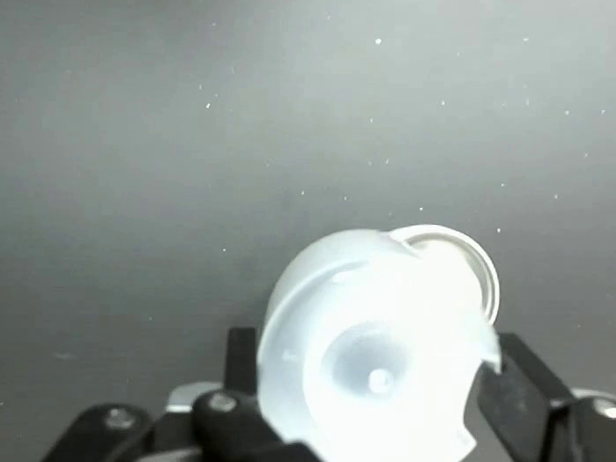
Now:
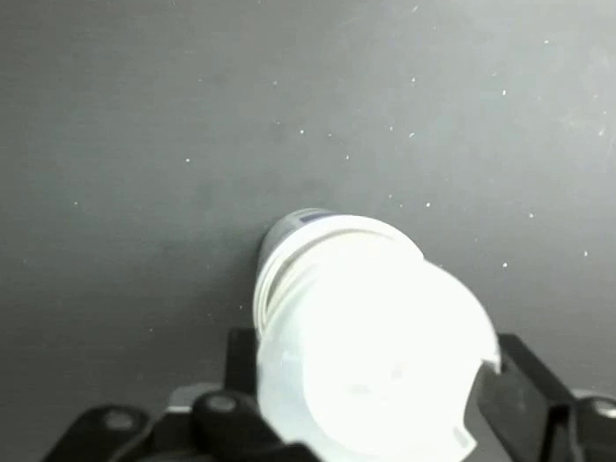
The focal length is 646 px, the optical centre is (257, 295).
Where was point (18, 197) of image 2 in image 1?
[102, 332]
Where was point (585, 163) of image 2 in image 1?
[526, 129]
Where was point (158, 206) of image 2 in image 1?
[215, 295]
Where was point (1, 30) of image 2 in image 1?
[42, 210]
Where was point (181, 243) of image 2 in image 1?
[244, 316]
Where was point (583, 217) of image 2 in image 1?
[542, 170]
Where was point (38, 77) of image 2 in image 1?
[84, 234]
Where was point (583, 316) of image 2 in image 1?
[575, 244]
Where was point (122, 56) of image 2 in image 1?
[143, 193]
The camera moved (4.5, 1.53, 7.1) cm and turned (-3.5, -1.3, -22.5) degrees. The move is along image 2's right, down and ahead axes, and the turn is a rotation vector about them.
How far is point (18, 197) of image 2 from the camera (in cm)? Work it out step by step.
Match in image 1: (102, 332)
Lens distortion: small
Without the rotation = (102, 332) rotated by (3.5, 1.3, 22.5) degrees = (122, 234)
Parallax in x = 122 - 18 = 104 px
Pixels from centre = 122 - 257 = -135 px
Depth = (focal length · move right - pixels from centre · move ahead) / parallax = (646 · 4.5 - (-135) · 7.1) / 104 = (2907 - (-958.5)) / 104 = 3865.5 / 104 = 37.2 cm
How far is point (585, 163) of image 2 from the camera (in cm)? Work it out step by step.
Match in image 1: (526, 129)
Lens distortion: small
Without the rotation = (526, 129) rotated by (3.5, 1.3, 22.5) degrees = (599, 207)
Parallax in y = 207 - 163 = 44 px
Pixels from centre = 207 - 295 = -88 px
Depth = (focal length · move down - pixels from centre · move ahead) / parallax = (646 · 1.53 - (-88) · 7.1) / 44 = (988.38 - (-624.8)) / 44 = 1613.18 / 44 = 36.7 cm
